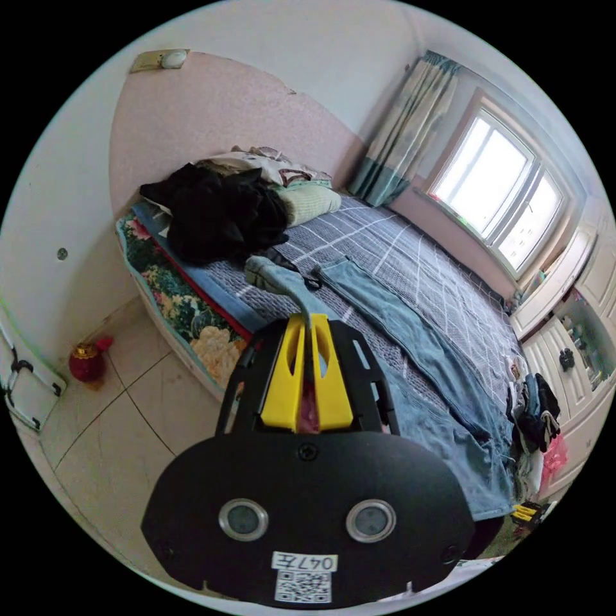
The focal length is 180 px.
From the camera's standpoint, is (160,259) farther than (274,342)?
Yes

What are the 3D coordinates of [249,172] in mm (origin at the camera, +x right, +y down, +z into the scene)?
(-172, -393, 404)

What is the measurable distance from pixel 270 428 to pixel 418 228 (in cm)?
218.3

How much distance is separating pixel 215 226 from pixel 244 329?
0.22 m

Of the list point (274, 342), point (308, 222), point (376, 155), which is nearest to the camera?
point (274, 342)

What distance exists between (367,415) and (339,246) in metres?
0.65

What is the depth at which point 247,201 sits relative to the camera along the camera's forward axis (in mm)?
324

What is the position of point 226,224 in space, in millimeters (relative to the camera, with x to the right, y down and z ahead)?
(-174, -181, 324)

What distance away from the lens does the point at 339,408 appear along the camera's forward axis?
65mm

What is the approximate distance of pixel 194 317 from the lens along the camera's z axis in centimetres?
27.4

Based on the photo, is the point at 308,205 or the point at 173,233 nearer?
the point at 173,233

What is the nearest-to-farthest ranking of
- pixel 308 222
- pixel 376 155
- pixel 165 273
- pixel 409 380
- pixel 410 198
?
pixel 165 273 < pixel 409 380 < pixel 308 222 < pixel 376 155 < pixel 410 198

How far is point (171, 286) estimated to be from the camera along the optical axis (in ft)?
0.92

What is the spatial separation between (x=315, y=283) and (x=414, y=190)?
1.90 m

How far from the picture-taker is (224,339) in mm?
272

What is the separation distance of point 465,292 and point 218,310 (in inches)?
63.14

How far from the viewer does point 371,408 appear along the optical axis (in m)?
0.06

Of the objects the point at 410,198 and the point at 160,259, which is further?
the point at 410,198

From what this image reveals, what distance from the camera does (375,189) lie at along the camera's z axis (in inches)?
56.60

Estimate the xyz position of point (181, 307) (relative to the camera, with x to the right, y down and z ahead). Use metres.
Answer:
(-0.230, -0.009, 0.274)

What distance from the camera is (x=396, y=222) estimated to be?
59.64 inches

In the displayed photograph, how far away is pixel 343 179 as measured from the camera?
1.50 meters

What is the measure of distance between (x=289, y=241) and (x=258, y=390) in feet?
1.73
